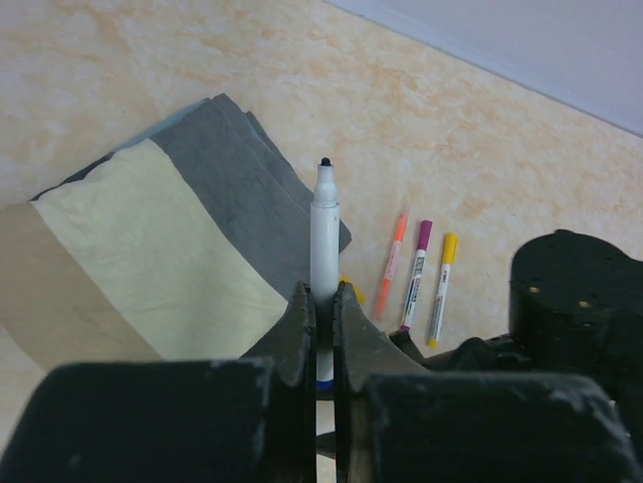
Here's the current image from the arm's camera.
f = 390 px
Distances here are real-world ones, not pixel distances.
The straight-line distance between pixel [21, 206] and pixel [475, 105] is 0.568 m.
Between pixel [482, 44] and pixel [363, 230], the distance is 0.396 m.
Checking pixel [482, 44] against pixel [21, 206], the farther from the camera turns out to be pixel [482, 44].
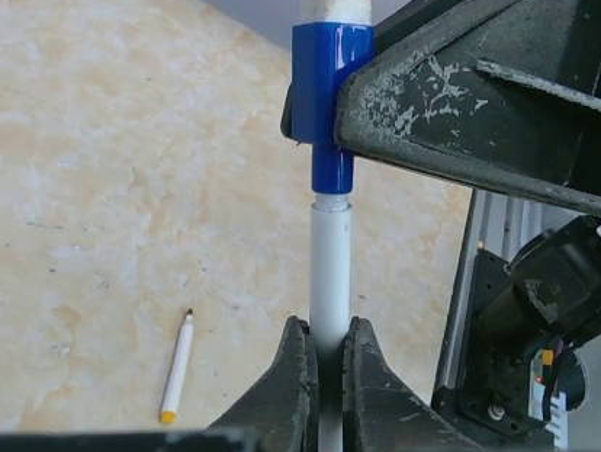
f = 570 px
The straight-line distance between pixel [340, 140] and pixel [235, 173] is 0.433 m.
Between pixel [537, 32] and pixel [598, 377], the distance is 0.528 m.
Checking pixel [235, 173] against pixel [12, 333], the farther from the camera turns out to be pixel [235, 173].
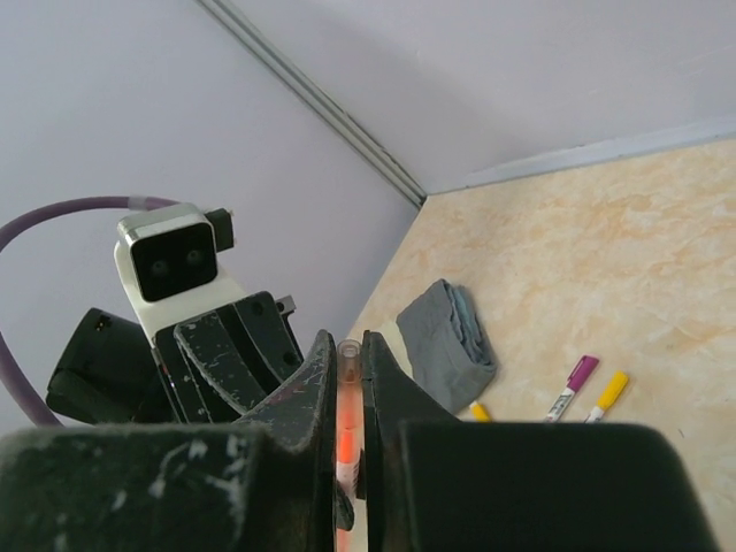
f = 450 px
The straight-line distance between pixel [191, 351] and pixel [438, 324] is 0.446 m.
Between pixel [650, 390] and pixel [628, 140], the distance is 0.361 m.
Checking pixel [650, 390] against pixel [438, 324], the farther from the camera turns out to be pixel [438, 324].
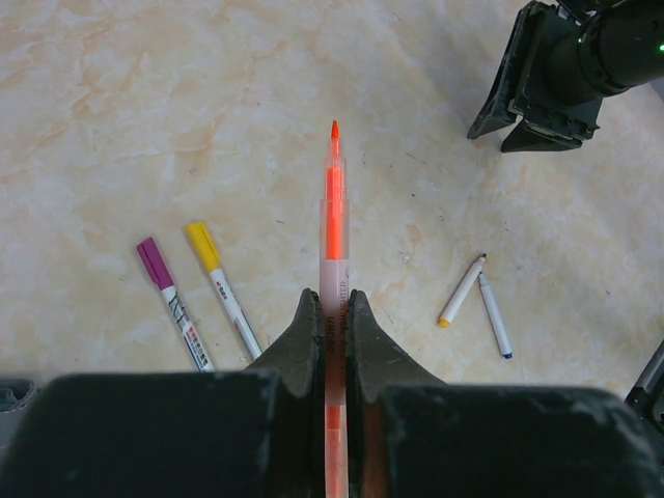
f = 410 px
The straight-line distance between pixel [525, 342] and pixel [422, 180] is 0.188 m.
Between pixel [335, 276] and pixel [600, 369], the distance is 0.411 m.
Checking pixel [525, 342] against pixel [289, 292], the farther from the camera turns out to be pixel [525, 342].
